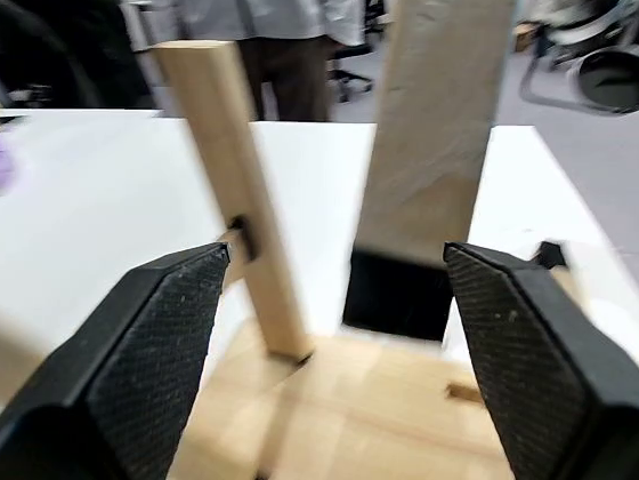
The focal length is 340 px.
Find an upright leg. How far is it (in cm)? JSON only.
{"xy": [235, 206], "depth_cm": 19.1}
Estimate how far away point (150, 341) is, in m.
0.06
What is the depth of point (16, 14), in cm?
91.2
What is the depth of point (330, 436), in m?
0.23
